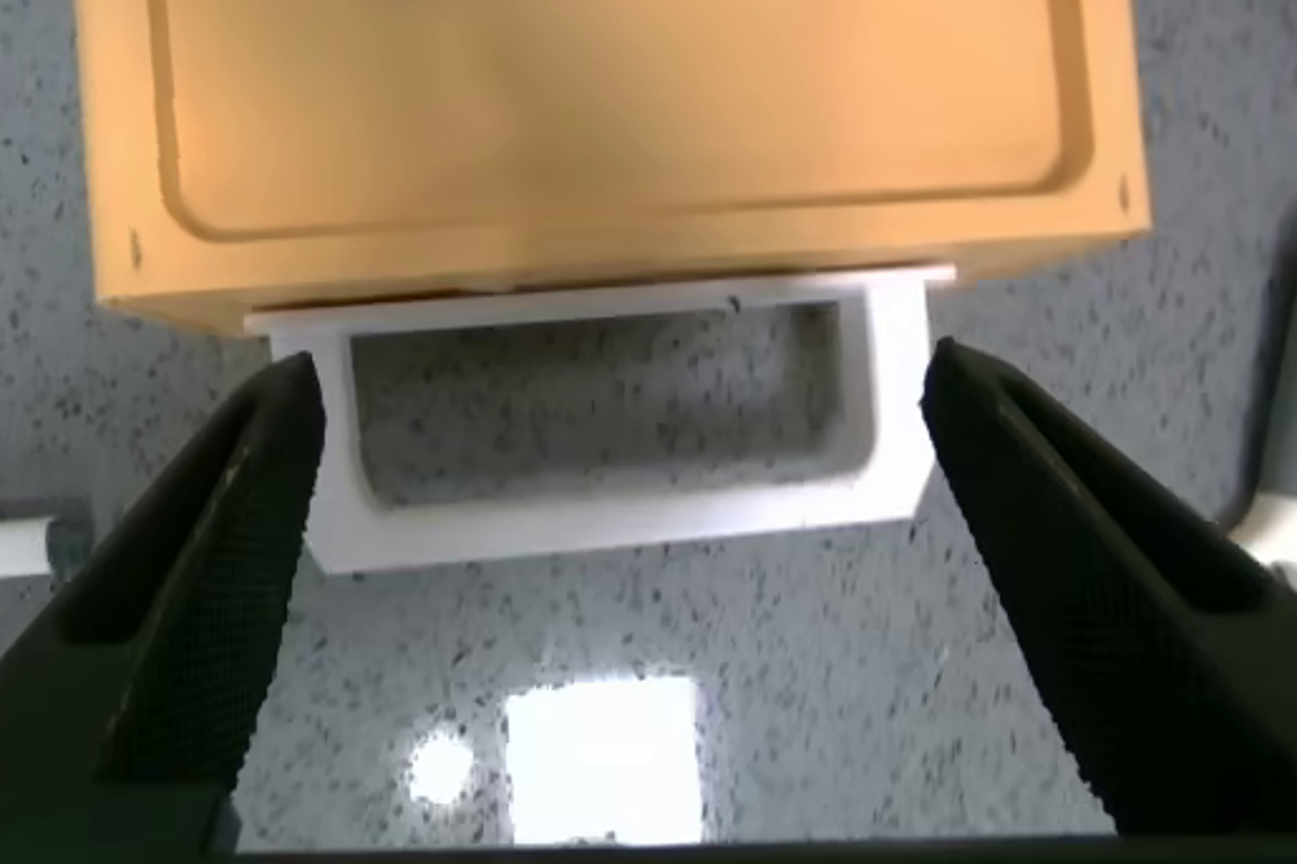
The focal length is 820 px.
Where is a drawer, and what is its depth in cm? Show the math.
Location: (613, 109)
Endpoints: (86, 144), (1142, 144)
Span in the image = 1142 - 86 = 1056 px
Actual span ~ 19.1 cm
Depth = focal length * actual span / span in the image = 820 * 19.1 / 1056 = 14.8 cm
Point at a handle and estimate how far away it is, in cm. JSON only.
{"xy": [613, 502], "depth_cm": 17.9}
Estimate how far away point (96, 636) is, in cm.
7.5
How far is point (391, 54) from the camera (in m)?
0.145
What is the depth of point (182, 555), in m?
0.081
